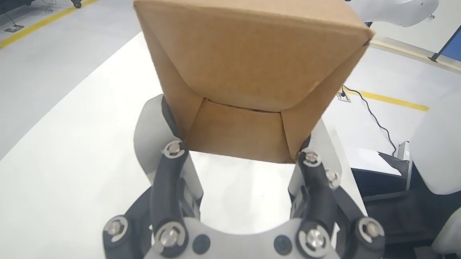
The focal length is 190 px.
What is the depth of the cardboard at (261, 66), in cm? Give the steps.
Actual size ≈ 7.9 cm
Edge pixels: (149, 51), (346, 78)
Size in the image = √((346 - 149)² + (78 - 51)²) = 199 px
Depth = focal length · actual size / size in the image = 190 · 7.9 / 199 = 7.5 cm
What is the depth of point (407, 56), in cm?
292.2
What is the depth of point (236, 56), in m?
0.071
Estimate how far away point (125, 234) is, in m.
0.069
